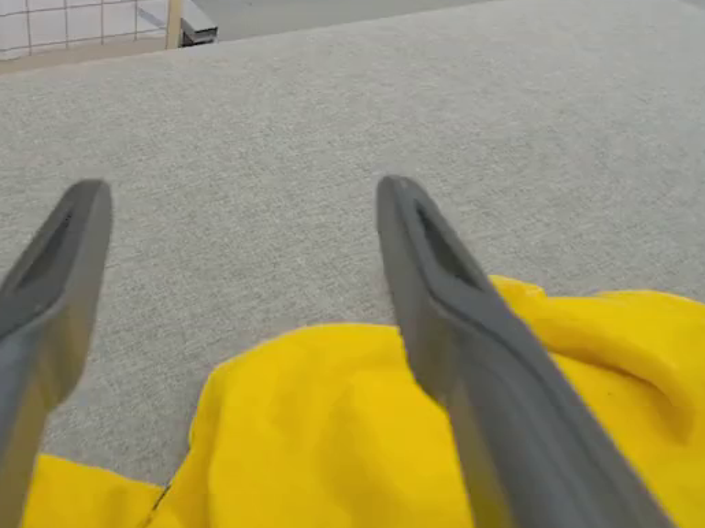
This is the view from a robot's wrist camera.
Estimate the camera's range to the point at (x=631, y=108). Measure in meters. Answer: 0.431 m
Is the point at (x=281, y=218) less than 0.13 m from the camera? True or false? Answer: false
